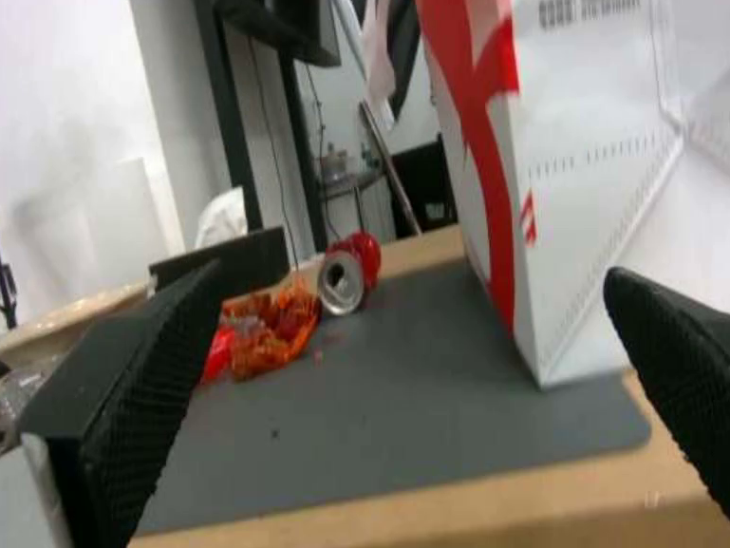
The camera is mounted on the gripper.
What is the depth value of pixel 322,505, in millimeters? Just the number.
244
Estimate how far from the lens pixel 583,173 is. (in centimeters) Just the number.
25
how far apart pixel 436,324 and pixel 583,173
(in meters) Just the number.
0.20
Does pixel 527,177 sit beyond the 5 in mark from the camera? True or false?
True.
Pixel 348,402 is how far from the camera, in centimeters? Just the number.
34
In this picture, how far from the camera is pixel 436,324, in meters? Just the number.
0.42
